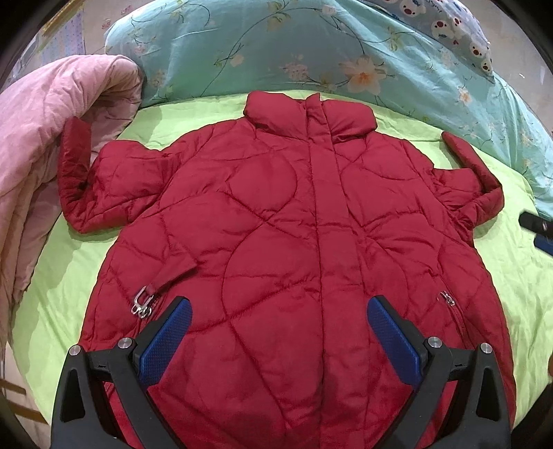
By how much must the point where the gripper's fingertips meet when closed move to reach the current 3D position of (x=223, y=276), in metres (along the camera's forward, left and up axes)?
(0.107, 0.063, -0.021)

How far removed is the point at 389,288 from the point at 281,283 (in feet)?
0.483

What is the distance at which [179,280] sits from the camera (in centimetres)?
23.0

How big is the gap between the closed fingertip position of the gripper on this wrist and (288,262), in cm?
12.4

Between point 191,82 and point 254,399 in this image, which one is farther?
point 191,82

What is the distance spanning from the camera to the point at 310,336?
0.202 metres

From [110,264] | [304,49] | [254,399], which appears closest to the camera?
[254,399]

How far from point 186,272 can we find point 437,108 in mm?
827

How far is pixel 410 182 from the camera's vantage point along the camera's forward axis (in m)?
0.371

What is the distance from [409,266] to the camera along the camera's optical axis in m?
0.270

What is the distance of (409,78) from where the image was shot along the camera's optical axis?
423 millimetres

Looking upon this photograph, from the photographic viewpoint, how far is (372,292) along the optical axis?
250mm

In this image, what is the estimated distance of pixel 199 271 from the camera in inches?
9.40

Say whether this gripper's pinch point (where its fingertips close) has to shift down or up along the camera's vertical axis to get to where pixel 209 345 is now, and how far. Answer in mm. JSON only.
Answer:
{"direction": "down", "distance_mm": 86}

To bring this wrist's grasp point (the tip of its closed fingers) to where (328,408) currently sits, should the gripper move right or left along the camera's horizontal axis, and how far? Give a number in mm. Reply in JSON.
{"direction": "right", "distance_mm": 51}

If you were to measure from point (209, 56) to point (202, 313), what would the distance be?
24.22 inches

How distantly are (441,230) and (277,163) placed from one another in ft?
1.076

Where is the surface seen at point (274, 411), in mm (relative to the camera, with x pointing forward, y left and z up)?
(152, 4, -180)

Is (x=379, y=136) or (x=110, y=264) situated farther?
(x=379, y=136)

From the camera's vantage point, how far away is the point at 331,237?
0.282m

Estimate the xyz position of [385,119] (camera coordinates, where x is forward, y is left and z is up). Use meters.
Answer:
(0.519, -0.321, 0.326)

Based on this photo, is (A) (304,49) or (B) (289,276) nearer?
(B) (289,276)

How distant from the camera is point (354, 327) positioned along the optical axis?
20.7 centimetres

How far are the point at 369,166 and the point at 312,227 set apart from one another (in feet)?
0.682

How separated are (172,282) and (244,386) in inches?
5.66

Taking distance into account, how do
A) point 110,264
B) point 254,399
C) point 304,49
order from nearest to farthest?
point 254,399, point 110,264, point 304,49

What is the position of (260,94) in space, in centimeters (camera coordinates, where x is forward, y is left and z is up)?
(44.3, 4.3, 32.5)
